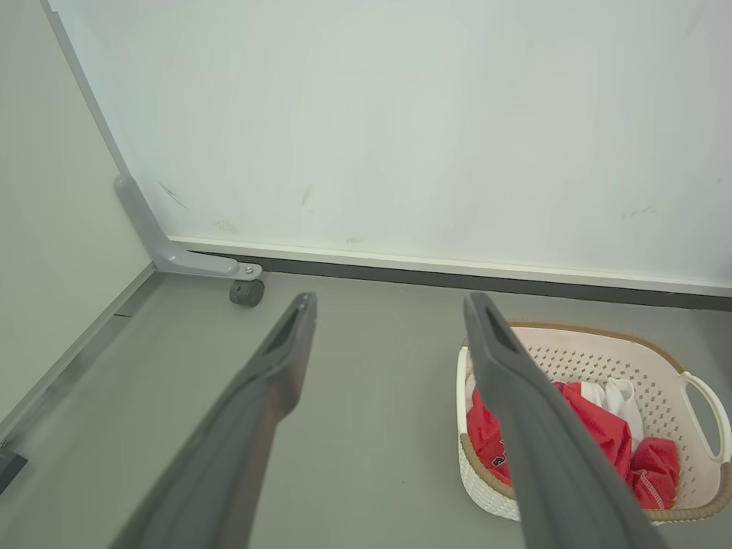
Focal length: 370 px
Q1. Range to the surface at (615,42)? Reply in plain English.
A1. Around 452 millimeters.

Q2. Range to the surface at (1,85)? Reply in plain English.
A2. Around 432 millimeters.

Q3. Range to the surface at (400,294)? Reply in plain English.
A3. Around 747 millimeters.

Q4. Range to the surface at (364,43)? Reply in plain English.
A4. Around 507 millimeters.

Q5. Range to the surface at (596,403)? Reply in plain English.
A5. Around 485 millimeters.

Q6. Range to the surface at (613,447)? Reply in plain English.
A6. Around 425 millimeters.

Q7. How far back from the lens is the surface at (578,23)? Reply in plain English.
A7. About 448 millimeters from the camera.

